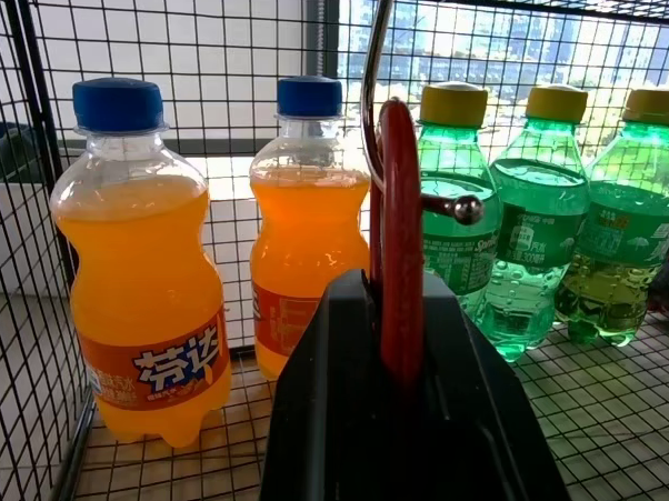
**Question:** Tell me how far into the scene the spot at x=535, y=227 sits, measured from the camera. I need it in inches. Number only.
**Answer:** 9.4

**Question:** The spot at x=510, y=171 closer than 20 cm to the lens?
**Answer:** No

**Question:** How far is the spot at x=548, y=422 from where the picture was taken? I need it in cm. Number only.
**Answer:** 23.2

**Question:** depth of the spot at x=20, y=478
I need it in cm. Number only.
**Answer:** 18.6

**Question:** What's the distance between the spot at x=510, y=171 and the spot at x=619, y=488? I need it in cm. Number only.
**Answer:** 16.6

